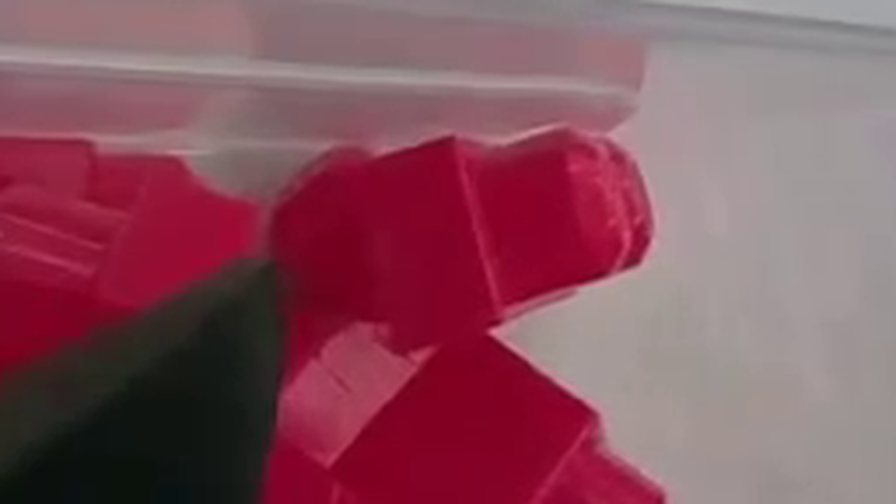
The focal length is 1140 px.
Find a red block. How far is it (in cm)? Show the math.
Location: (449, 232)
Opposite edges: (449, 137), (474, 332)
Size in pixels = √((474 − 449)² + (332 − 137)²) = 197 px
Real size ≈ 3.4 cm
Distance from the camera = focal length × real size / size in pixels = 1140 × 3.4 / 197 = 19.7 cm
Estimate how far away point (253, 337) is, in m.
0.096
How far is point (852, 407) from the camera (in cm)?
31.8
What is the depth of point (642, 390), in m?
0.281
